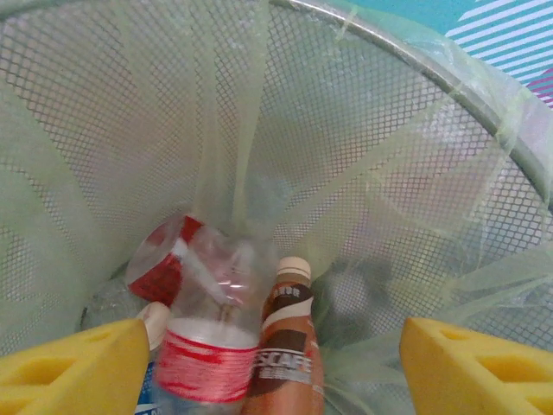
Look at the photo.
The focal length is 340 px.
I'd like the distance from the camera to the bin at 389,173. No need to be exact.

~8 in

Distance of the brown bottle at 289,363 from the lens? No need to be exact.

~9 in

Need depth of the red-labelled bottle at 203,367 from the camera. No need to be exact.

~8 in

depth of the point at 22,138
No need to be exact.

~5 in

camera to the point at 390,150 distance pls
No need to be exact.

~8 in

From this vantage point, how far off is the point at 257,12? No need to be exact.

~6 in

Quick one: depth of the point at 102,292? No need to be exact.

~12 in

Depth reading at the point at 60,56? No need to be exact.

~5 in

